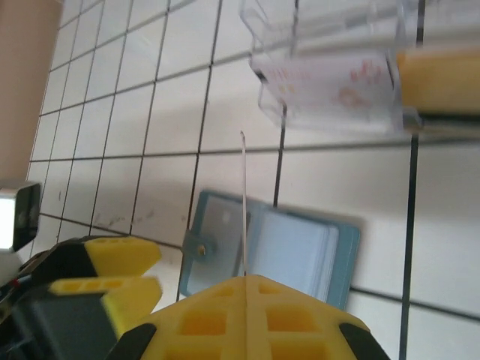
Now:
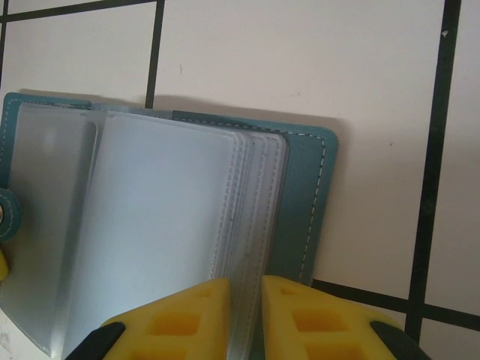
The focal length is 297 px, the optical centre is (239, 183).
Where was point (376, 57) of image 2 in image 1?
[381, 186]
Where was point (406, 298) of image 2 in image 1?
[401, 295]
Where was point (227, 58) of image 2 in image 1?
[313, 182]
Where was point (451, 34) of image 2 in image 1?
[412, 179]
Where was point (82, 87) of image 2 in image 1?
[239, 191]
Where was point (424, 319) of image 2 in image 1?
[409, 306]
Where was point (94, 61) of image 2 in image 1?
[246, 179]
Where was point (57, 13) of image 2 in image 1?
[226, 154]
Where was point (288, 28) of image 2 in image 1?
[341, 171]
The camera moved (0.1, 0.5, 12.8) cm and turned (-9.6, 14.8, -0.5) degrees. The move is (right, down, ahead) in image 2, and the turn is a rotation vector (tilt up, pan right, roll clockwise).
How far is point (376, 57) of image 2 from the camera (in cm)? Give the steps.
Match in image 1: (381, 186)
Lens distortion: small
Corrected for the turn = (381, 186) rotated by (9.6, -14.8, 0.5) degrees = (297, 138)
Parallax in y = 138 - 57 = 81 px
Pixels from centre = 138 - 183 = -45 px
Depth = (focal length × move down - pixels from centre × move ahead) / parallax = (297 × 0.5 - (-45) × 12.8) / 81 = (148.5 - (-576)) / 81 = 724.5 / 81 = 8.9 cm
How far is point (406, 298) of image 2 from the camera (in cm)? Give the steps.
Match in image 1: (401, 295)
Lens distortion: small
Corrected for the turn = (401, 295) rotated by (9.6, -14.8, 0.5) degrees = (307, 234)
Parallax in x = 307 - 406 = -99 px
Pixels from centre = 307 - 239 = 68 px
Depth = (focal length × move right - pixels from centre × move ahead) / parallax = (297 × 0.1 - 68 × 12.8) / (-99) = (29.7 - 870.4) / (-99) = -840.7 / (-99) = 8.5 cm
